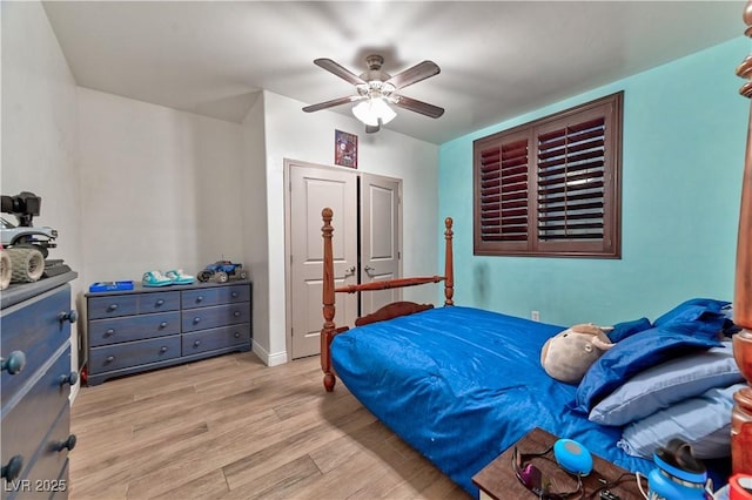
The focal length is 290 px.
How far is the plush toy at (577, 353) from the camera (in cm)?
131.2
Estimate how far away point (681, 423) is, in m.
0.83
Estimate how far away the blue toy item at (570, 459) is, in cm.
77.8
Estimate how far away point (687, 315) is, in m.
1.14
